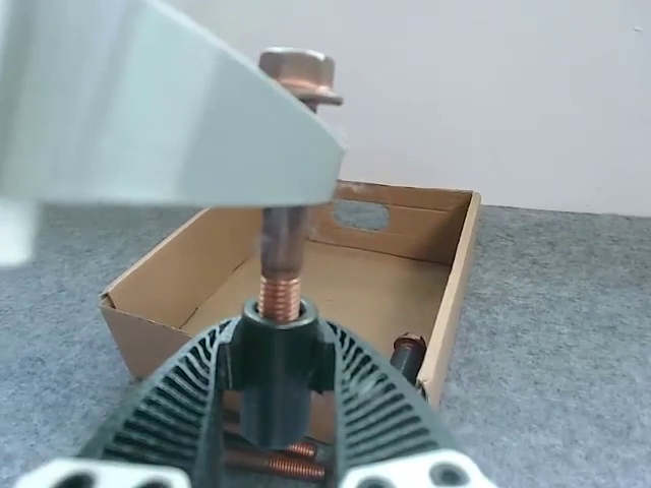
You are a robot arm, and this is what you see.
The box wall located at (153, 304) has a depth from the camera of 0.290 m.
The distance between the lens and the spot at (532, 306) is 0.321 m.
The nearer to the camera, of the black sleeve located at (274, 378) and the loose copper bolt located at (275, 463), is the black sleeve.
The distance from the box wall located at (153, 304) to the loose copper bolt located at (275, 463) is 0.124 m.
